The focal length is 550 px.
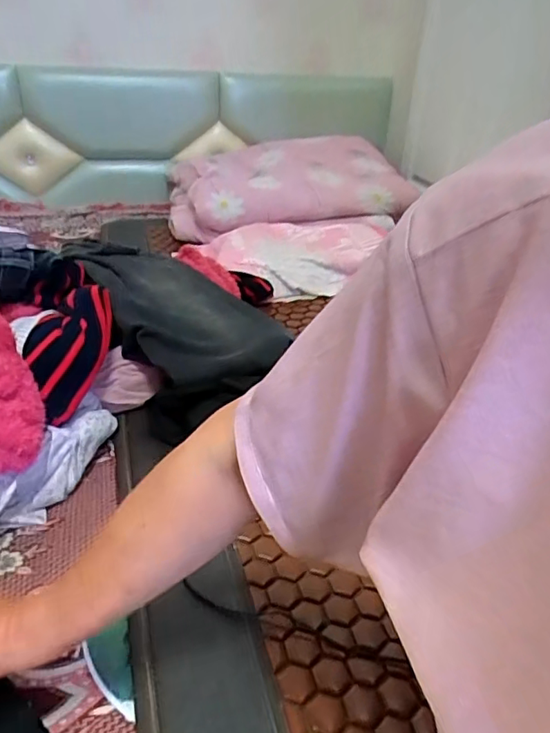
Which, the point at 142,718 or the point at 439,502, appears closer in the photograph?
the point at 439,502

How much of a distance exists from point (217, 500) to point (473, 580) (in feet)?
0.673

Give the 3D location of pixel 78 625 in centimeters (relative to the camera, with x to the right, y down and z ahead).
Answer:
(-14.0, 18.5, 39.2)

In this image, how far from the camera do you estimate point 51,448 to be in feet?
2.194

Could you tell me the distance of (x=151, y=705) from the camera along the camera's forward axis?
1.479ft

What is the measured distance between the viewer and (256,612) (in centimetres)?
52.6

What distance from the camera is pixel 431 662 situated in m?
0.204

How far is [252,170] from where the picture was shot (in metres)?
1.535

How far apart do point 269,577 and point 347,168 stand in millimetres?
1241

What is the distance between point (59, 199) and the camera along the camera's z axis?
1.781 m

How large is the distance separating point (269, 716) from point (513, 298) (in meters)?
0.415

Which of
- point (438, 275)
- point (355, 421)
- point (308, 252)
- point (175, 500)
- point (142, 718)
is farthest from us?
point (308, 252)

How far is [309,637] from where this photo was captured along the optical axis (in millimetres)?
510

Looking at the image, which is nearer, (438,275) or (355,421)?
(438,275)

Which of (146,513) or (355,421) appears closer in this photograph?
(355,421)

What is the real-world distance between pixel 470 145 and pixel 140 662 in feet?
5.320

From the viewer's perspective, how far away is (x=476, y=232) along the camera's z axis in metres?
0.193

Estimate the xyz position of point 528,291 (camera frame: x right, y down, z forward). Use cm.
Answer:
(8.2, -2.4, 17.9)

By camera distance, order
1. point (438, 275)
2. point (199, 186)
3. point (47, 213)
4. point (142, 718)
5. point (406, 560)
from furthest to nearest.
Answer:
1. point (47, 213)
2. point (199, 186)
3. point (142, 718)
4. point (406, 560)
5. point (438, 275)

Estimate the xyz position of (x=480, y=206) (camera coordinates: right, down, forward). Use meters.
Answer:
(0.072, -0.057, 0.193)

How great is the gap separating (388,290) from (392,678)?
1.332 ft

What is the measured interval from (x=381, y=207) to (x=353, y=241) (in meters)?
0.267

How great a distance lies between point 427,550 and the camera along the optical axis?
21.8 centimetres
